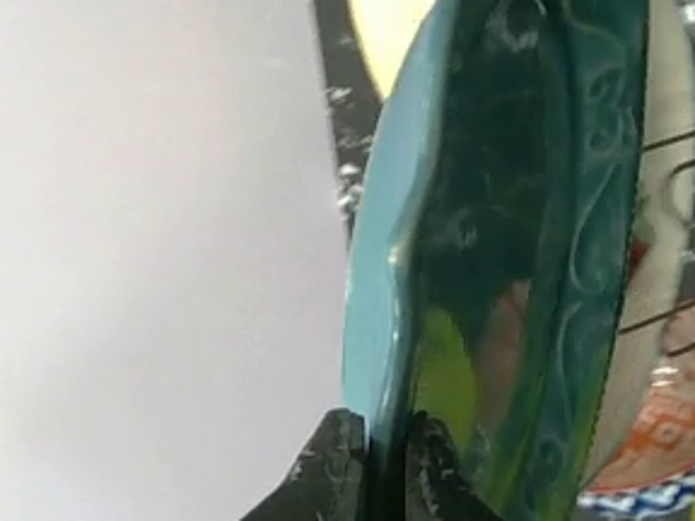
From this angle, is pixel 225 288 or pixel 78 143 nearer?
pixel 78 143

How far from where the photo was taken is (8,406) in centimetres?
72.9

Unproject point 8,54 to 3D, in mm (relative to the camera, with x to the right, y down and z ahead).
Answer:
(-240, -146, 689)

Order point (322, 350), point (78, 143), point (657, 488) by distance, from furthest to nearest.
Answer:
point (322, 350) > point (78, 143) > point (657, 488)

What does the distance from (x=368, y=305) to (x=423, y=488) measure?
0.123ft

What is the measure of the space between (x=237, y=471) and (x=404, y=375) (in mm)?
734

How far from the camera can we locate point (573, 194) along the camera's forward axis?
0.590ft

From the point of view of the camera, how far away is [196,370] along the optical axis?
0.80 m

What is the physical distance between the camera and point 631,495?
37.9 centimetres

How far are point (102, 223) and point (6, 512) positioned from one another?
0.783 feet

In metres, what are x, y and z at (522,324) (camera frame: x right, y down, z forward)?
(0.034, 0.012, 0.179)

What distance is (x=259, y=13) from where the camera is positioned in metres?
0.77

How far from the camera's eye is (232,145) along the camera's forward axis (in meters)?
0.78

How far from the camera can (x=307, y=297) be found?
0.84 meters

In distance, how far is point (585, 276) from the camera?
188 millimetres

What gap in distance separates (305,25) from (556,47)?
64.9 centimetres

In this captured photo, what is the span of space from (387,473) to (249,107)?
2.276 feet

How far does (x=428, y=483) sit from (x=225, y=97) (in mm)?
692

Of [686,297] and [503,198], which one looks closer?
[503,198]

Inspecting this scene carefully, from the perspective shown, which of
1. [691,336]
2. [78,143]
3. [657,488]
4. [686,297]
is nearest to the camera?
[657,488]

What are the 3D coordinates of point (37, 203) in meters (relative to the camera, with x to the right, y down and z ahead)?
(-0.229, -0.041, 0.714)

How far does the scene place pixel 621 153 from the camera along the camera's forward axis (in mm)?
180

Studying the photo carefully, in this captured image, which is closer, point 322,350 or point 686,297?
point 686,297
